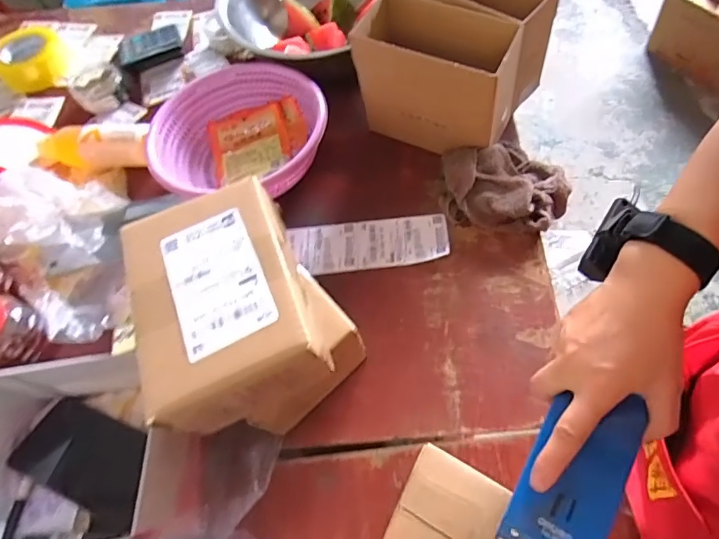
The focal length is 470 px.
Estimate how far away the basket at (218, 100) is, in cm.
72.7
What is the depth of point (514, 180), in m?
0.657
